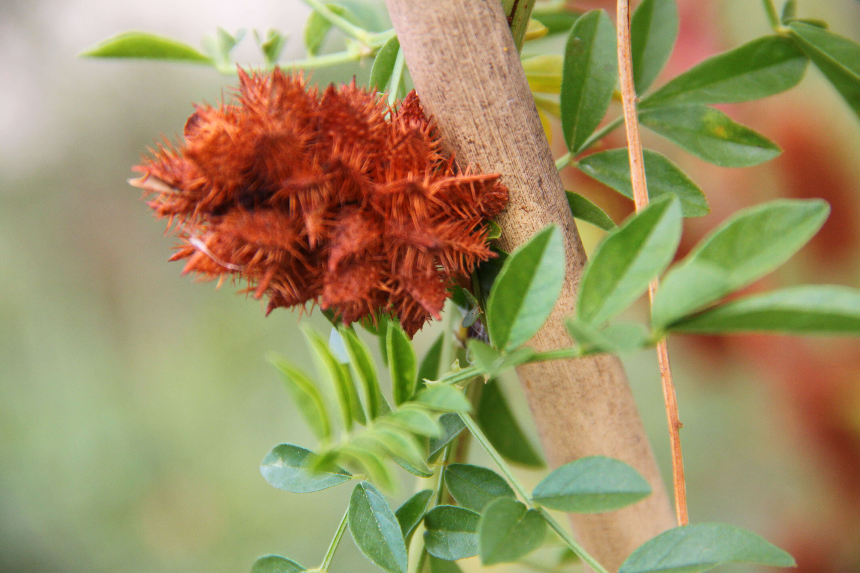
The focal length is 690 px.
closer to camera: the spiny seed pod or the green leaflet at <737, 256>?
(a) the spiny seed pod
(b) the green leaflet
b
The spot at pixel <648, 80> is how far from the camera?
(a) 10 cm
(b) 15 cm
b
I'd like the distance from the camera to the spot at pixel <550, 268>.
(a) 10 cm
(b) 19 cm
a
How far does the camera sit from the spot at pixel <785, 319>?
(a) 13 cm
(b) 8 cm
b
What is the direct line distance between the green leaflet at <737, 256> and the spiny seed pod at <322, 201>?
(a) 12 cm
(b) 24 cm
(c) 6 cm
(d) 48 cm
c
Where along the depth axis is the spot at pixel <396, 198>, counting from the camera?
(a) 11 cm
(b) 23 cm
a
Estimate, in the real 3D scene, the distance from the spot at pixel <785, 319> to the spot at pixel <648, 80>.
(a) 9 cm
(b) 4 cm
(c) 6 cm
a
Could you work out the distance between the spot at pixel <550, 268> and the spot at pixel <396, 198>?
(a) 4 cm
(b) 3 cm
b
